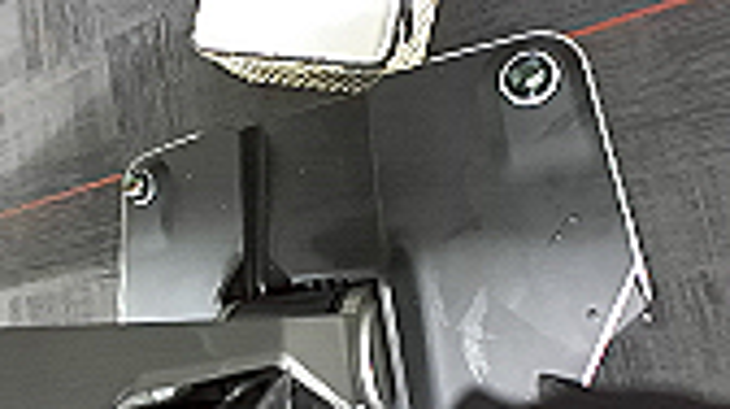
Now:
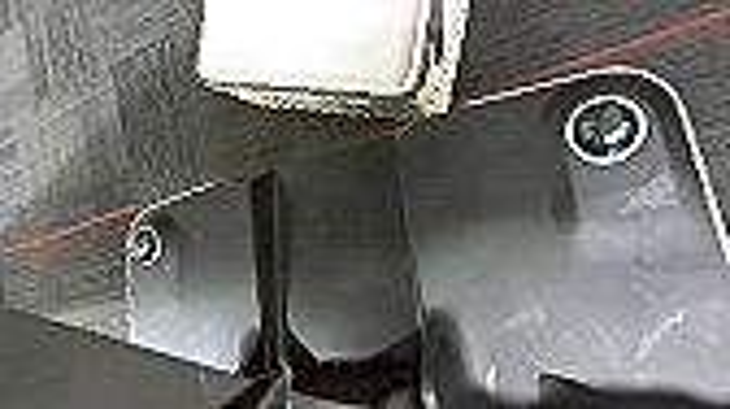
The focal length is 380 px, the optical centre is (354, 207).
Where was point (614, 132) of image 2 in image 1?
[534, 77]
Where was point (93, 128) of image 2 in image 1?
[84, 99]
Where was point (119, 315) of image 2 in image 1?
[100, 280]
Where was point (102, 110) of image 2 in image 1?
[94, 83]
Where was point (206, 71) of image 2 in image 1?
[205, 41]
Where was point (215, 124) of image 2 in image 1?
[205, 97]
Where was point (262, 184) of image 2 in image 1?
[250, 135]
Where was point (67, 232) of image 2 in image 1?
[50, 202]
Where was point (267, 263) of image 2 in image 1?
[251, 201]
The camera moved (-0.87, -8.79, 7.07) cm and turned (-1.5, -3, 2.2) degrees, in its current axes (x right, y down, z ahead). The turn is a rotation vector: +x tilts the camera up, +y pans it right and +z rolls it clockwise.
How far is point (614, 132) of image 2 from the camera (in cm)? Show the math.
Match in image 1: (534, 77)
Lens distortion: small
Without the rotation = (534, 77) rotated by (1.5, 3, -2.2) degrees = (555, 55)
Parallax in y = 55 − 132 = -77 px
Pixels from centre = 55 − 207 = -152 px
Depth = (focal length × move down − pixels from centre × move ahead) / parallax = (380 × (-8.79) − (-152) × 7.07) / (-77) = (-3340.2 − (-1074.64)) / (-77) = -2265.56 / (-77) = 29.4 cm
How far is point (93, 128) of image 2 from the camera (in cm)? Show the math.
Match in image 1: (84, 99)
Lens distortion: small
Without the rotation = (84, 99) rotated by (1.5, 3, -2.2) degrees = (107, 102)
Parallax in y = 102 − 128 = -26 px
Pixels from centre = 102 − 207 = -105 px
Depth = (focal length × move down − pixels from centre × move ahead) / parallax = (380 × (-8.79) − (-105) × 7.07) / (-26) = (-3340.2 − (-742.35)) / (-26) = -2597.85 / (-26) = 99.9 cm
